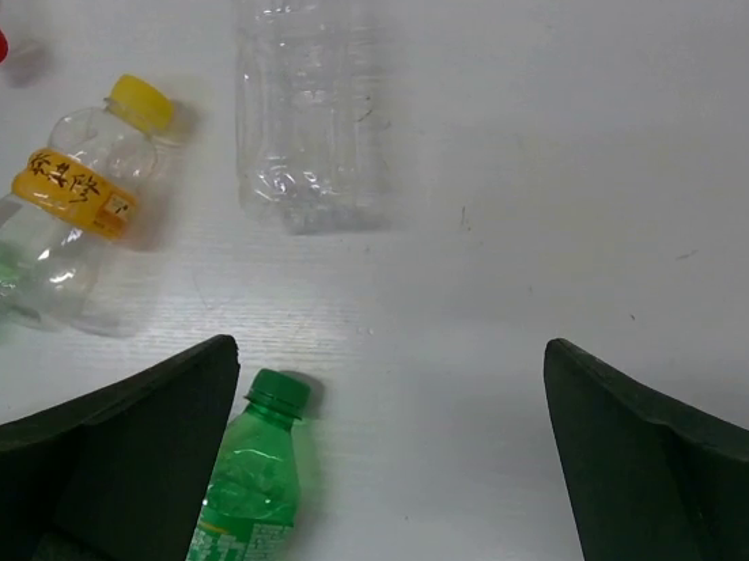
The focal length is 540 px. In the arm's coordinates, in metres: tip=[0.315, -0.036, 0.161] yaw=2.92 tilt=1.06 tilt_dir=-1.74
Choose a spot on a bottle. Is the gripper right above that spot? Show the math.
Bottle: pixel (33, 250)
Where the gripper would land: (423, 365)
Gap right in the image ≈ -0.223 m
Gap up in the image ≈ 0.063 m
Image right, in the arm's axes = (cos(yaw), sin(yaw)) = (cos(2.92), sin(2.92)) = (-0.976, 0.220)
Image up, in the arm's axes = (-sin(yaw), cos(yaw)) = (-0.220, -0.976)
Move = gap right · image right + gap up · image up = -0.223 · (-0.976, 0.220) + 0.063 · (-0.220, -0.976) = (0.204, -0.111) m
New position = tip + move = (0.315, -0.036) + (0.204, -0.111) = (0.519, -0.147) m
Length of the move = √(0.204² + (-0.111)²) = 0.232 m
Lined up (within 0.02 m)? 0.232 ≥ 0.02, so no
